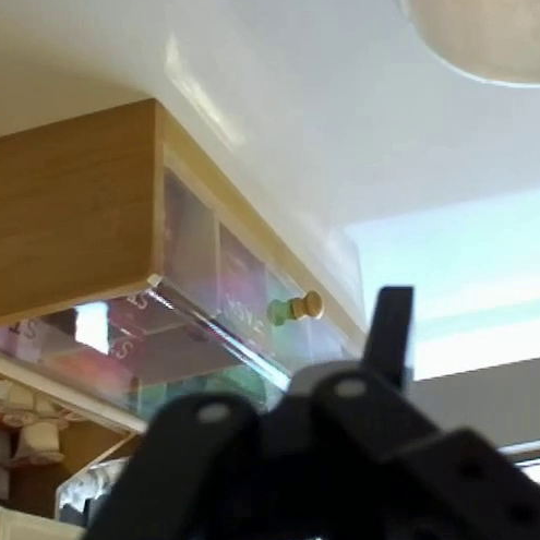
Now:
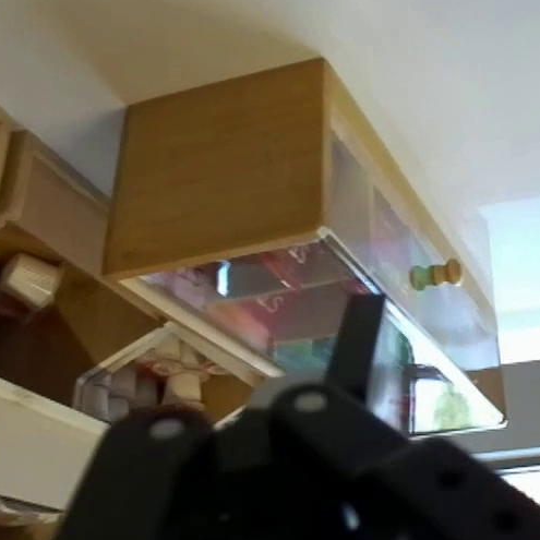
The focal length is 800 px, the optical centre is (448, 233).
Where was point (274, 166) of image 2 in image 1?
[102, 213]
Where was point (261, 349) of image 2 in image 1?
[112, 397]
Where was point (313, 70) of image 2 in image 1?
[144, 112]
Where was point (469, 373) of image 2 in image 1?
hidden
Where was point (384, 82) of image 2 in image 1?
[223, 120]
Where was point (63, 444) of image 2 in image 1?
out of view
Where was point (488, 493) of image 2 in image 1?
on the gripper
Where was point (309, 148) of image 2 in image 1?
[139, 194]
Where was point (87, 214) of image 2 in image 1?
out of view
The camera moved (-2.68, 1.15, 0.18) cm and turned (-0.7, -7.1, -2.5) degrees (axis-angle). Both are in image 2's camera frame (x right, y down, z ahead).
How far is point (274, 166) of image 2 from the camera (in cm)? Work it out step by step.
Same point in image 1: (102, 213)
Lens distortion: small
With the camera's turn undone = (102, 213) rotated by (0.7, 7.1, 2.5) degrees = (215, 192)
Disparity in x = 215 − 274 = -59 px
Pixels from centre = 215 − 448 = -233 px
Depth = (focal length × move right − pixels from centre × move ahead) / disparity = (800 × (-2.68) − (-233) × 0.18) / (-59) = (-2144 − (-41.94)) / (-59) = -2102.06 / (-59) = 35.6 cm
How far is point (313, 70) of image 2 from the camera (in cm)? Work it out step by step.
Same point in image 1: (144, 112)
Lens distortion: small
With the camera's turn undone = (144, 112) rotated by (0.7, 7.1, 2.5) degrees = (258, 96)
Disparity in x = 258 − 313 = -55 px
Pixels from centre = 258 − 448 = -190 px
Depth = (focal length × move right − pixels from centre × move ahead) / disparity = (800 × (-2.68) − (-190) × 0.18) / (-55) = (-2144 − (-34.2)) / (-55) = -2109.8 / (-55) = 38.4 cm
